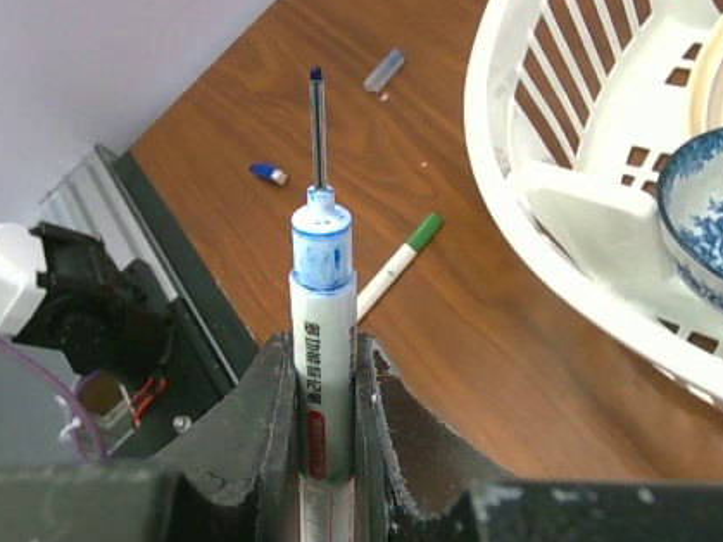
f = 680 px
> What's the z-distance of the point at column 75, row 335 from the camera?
18.5 inches
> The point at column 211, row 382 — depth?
21.3 inches
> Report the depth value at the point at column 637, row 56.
18.5 inches
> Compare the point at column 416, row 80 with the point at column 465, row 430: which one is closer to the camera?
The point at column 465, row 430
